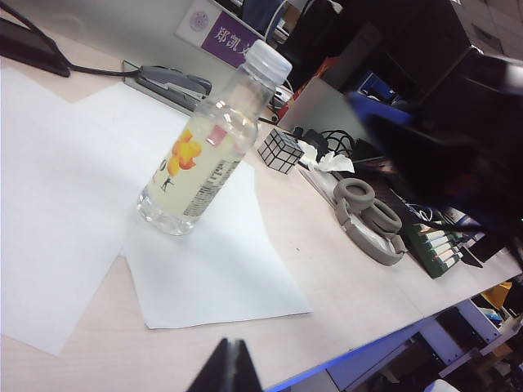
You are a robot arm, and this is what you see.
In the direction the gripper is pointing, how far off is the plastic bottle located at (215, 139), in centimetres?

23.8 cm

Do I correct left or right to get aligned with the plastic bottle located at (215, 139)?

left

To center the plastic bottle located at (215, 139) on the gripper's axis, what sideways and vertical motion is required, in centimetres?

left by 3.9 cm; down by 3.2 cm

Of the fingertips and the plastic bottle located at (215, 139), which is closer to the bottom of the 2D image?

the fingertips

